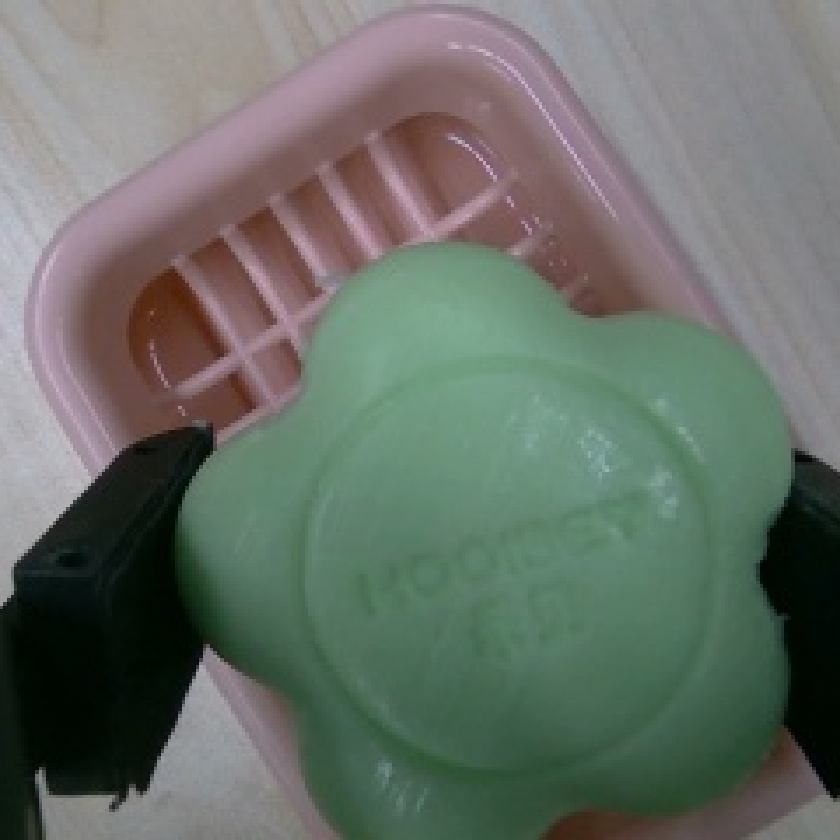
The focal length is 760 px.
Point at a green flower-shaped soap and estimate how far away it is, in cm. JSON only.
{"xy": [474, 537], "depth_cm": 6.7}
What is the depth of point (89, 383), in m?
0.11
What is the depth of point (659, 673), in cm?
6.8
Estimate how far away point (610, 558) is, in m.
0.07
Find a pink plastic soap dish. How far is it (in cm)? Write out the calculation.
Pixel: (425, 141)
Opposite edges: (34, 292), (613, 155)
Span in pixels = √((613 - 34)² + (292 - 155)²) = 595 px
Actual span ≈ 8.2 cm
Distance = focal length · actual span / span in pixels = 760 · 8.2 / 595 = 10.5 cm
